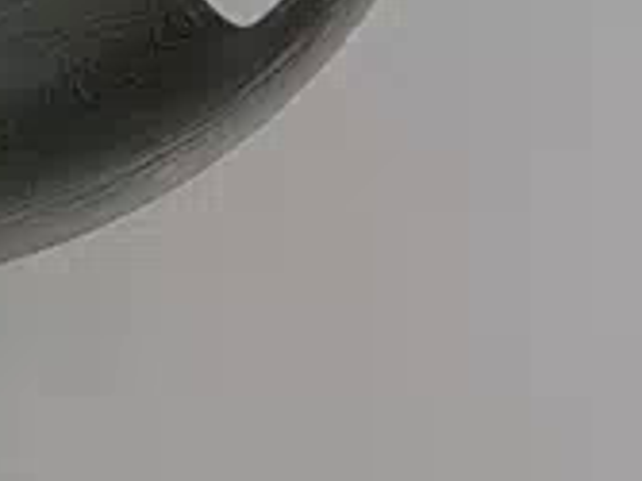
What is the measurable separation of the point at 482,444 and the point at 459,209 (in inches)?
4.80

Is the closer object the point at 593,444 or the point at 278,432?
the point at 278,432

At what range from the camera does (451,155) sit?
0.432 meters

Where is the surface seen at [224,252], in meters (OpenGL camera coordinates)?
(-0.048, -0.006, -0.401)

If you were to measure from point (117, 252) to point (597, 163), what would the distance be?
251 mm

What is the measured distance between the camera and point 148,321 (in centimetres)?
39.2

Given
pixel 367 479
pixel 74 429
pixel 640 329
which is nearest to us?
pixel 74 429

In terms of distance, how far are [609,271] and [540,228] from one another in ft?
0.149

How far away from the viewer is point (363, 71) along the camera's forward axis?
416mm

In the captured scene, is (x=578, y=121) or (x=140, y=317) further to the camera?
(x=578, y=121)

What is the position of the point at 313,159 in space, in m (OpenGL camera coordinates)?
(-0.005, 0.039, -0.412)

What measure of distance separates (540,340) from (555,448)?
0.190 feet

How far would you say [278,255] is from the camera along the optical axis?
1.342 feet

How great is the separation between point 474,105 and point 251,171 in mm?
118

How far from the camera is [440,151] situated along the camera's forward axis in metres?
0.431

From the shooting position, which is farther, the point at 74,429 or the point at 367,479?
the point at 367,479

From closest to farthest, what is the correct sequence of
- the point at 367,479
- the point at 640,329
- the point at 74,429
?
1. the point at 74,429
2. the point at 367,479
3. the point at 640,329

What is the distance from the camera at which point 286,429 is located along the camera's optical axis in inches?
16.33

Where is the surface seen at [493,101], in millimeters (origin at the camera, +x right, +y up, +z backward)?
(84, 69, -437)

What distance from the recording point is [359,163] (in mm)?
419

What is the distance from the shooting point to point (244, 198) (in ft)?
1.322

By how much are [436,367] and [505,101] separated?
0.454ft

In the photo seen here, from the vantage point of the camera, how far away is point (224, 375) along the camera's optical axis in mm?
404
